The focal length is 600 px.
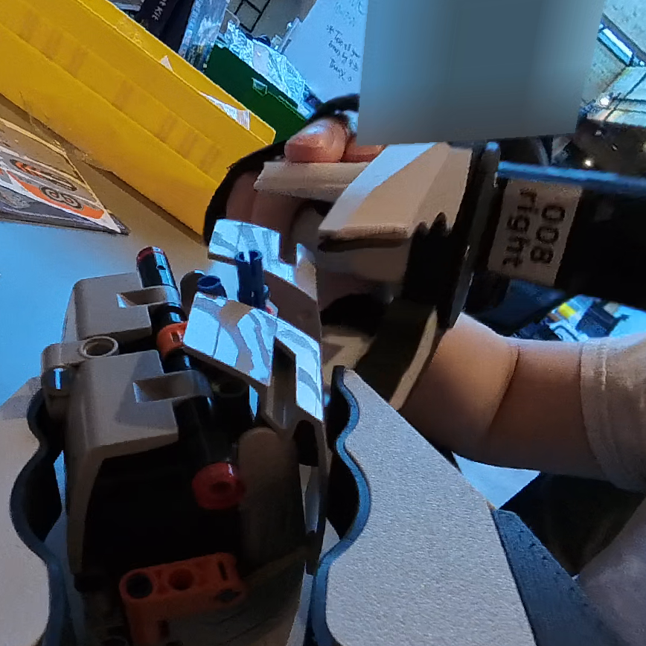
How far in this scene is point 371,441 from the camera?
0.107 meters

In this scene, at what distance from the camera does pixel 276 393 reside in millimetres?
100

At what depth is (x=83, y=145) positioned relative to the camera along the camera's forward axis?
55.9 cm

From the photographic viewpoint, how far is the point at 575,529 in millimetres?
861

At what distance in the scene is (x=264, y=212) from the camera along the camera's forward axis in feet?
0.808
